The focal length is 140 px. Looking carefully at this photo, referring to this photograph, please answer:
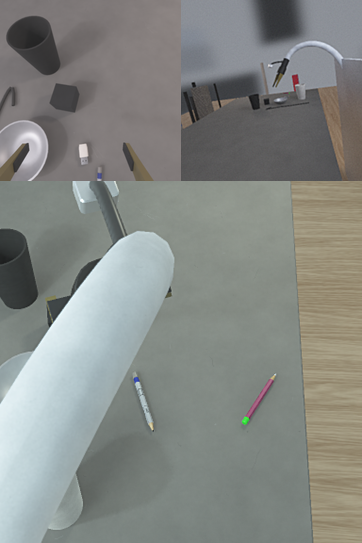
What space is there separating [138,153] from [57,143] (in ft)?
0.503

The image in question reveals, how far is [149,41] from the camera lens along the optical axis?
34.4 centimetres

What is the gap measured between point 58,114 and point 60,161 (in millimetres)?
89

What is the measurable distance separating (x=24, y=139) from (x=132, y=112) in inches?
8.74

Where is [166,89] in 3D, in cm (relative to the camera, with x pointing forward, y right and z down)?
(29.3, 16.1, -0.3)

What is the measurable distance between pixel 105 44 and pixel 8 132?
0.291 meters

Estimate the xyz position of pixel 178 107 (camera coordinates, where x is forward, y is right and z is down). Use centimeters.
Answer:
(27.6, 17.6, 3.4)

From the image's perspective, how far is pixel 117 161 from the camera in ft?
0.809

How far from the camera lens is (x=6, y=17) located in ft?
1.367

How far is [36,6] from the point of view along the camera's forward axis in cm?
42.8

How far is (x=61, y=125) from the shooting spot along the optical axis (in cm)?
27.8

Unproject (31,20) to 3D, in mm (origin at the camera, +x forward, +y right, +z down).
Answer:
(262, -114, -134)

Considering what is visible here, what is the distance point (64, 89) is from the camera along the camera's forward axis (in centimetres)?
26.3

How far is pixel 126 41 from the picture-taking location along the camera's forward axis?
13.73 inches

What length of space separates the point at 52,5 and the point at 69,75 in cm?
25.6

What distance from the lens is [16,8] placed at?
0.431 m

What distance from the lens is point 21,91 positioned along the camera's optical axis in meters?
0.315
